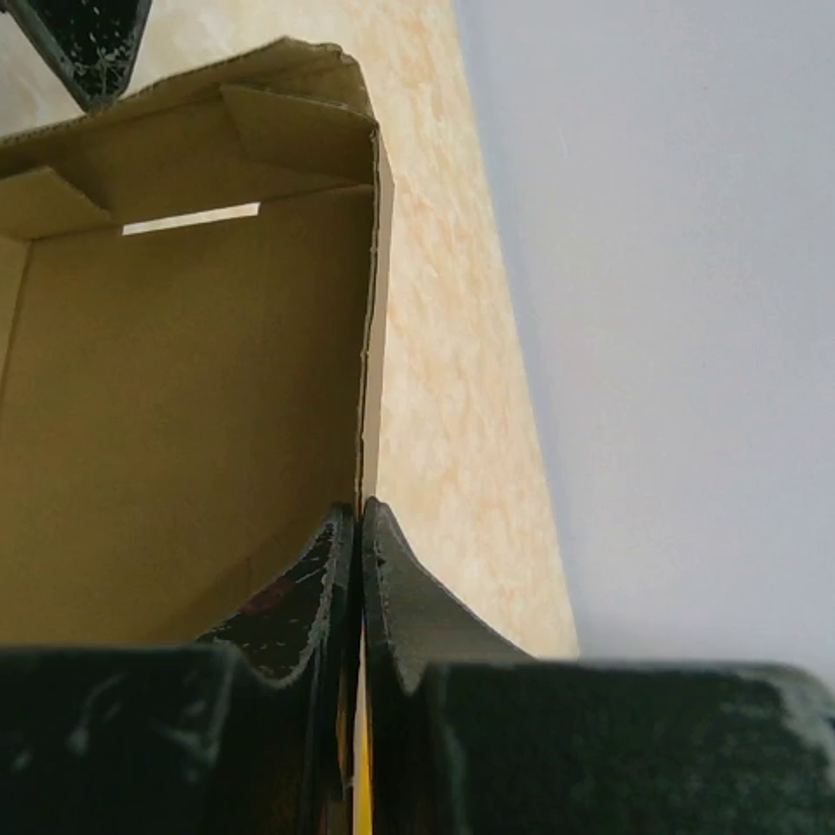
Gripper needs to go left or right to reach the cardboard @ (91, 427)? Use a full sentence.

The side of the gripper that the cardboard is on is the left.

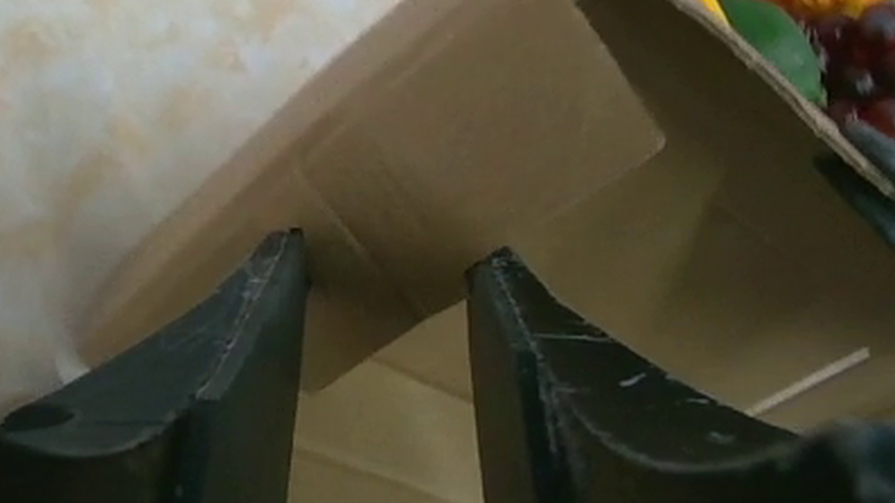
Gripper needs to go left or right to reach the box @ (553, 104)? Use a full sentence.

The side of the gripper that the box @ (553, 104) is on is the right.

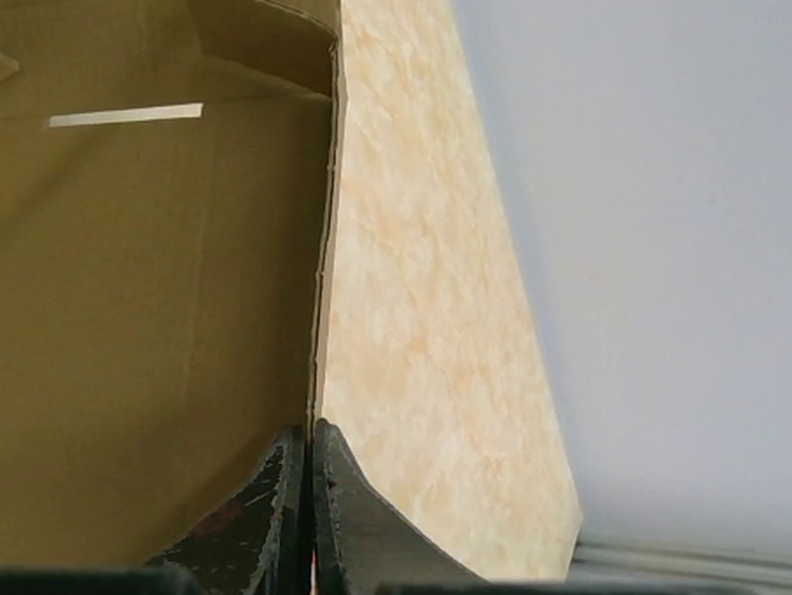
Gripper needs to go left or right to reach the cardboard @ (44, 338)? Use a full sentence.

The side of the gripper that the cardboard is on is the left.

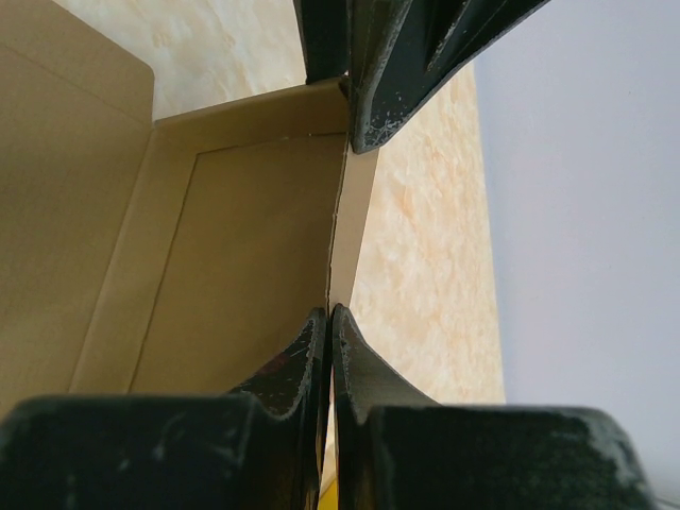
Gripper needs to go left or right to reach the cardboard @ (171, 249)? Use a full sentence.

The side of the gripper that the cardboard is on is the left.

